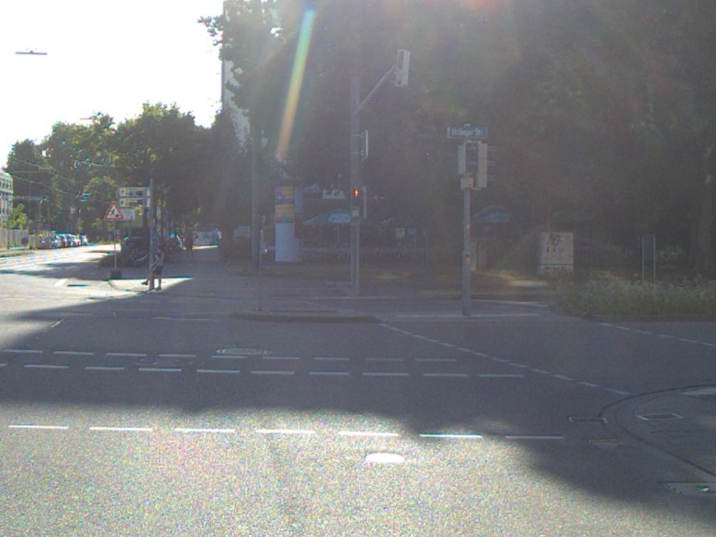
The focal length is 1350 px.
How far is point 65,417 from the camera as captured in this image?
11.7m

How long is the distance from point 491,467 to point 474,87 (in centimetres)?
3432

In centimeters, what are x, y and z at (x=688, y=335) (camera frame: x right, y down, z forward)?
(522, 101, 2185)

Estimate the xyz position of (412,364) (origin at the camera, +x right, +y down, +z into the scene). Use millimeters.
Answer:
(686, 1179, 17437)

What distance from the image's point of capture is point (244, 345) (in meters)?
19.8

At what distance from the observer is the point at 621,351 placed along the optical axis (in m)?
19.5

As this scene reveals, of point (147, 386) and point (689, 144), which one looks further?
point (689, 144)

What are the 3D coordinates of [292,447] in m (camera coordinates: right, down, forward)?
(-0.51, 1.33, 10.49)

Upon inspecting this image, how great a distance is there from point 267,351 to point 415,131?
2613cm

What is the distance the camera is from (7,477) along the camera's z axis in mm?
8733

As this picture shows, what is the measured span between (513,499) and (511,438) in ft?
9.07

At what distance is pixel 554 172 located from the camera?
154 feet

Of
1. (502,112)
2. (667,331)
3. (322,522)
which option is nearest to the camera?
(322,522)

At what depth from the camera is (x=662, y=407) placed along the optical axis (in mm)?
13435

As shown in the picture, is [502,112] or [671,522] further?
[502,112]

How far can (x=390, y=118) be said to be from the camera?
44.9 m

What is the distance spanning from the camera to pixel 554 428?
39.6 ft

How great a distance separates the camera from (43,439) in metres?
10.4

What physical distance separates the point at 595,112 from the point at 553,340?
936 inches

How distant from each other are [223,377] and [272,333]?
641cm

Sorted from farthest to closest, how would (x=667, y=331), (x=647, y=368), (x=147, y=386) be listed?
(x=667, y=331), (x=647, y=368), (x=147, y=386)

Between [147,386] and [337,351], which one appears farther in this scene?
[337,351]

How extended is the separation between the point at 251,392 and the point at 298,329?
8.42 m
